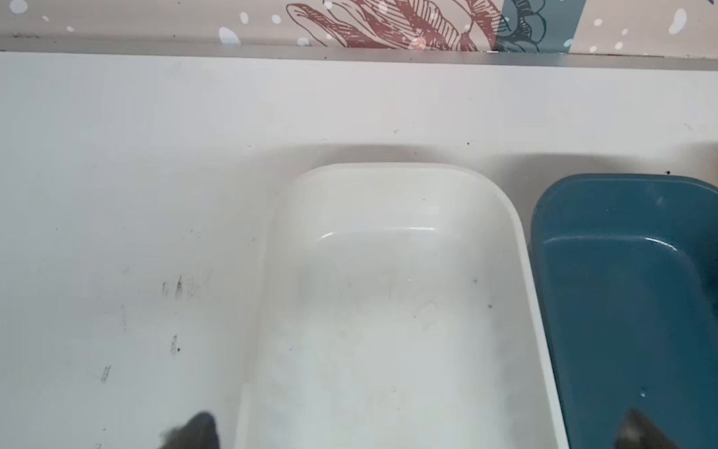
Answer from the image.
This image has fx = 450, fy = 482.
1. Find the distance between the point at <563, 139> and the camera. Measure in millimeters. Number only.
395
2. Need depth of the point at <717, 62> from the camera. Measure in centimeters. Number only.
46.3
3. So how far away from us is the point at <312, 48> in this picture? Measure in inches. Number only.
18.6
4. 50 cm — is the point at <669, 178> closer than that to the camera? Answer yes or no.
Yes
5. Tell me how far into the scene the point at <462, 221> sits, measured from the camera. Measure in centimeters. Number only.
33.2
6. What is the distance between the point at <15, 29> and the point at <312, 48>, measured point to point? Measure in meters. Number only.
0.287
